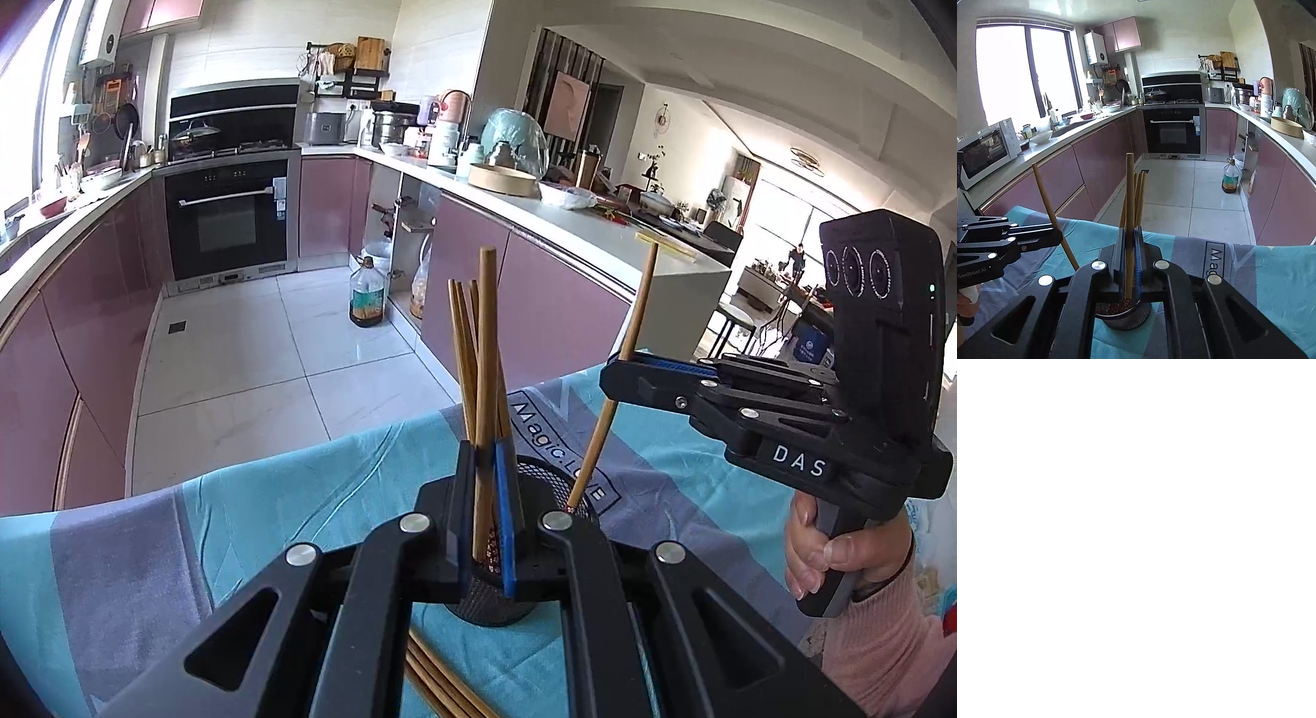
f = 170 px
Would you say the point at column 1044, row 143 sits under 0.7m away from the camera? No
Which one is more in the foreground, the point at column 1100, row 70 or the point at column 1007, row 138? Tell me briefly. Looks like the point at column 1007, row 138.
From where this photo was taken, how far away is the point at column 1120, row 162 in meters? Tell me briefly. That's 1.860m.
